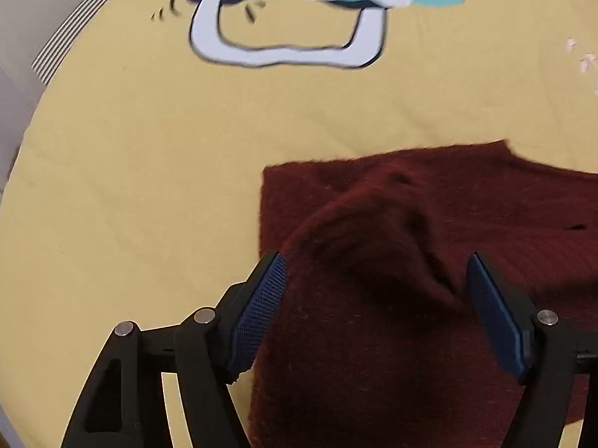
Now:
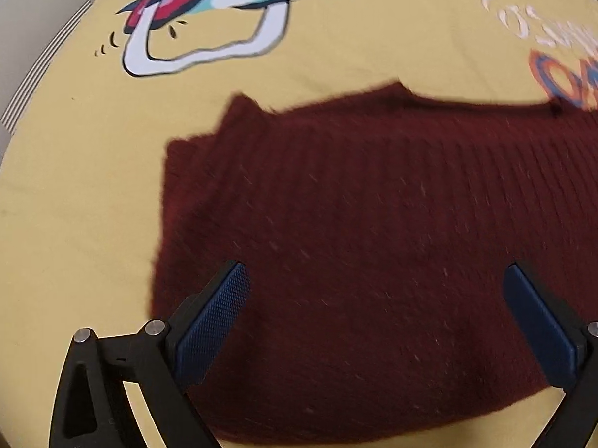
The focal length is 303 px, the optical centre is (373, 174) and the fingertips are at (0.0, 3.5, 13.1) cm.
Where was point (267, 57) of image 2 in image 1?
[367, 75]
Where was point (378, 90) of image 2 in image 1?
[485, 145]
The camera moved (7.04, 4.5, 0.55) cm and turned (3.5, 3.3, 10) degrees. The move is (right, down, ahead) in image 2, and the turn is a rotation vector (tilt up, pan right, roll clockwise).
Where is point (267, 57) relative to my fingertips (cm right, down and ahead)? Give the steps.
Same point in image 1: (367, 75)
Lens distortion: too large to triangulate
Depth ≈ 28.1 cm
Right of the camera ≈ -10.9 cm
Down from the camera ≈ -12.0 cm
From the fingertips = (right, down, depth) - fingertips = (-10.9, -12.0, 28.1) - (0.0, 3.5, 13.1) = (-10.9, -15.5, 15.0) cm
Would closing now pinch that exact spot? no
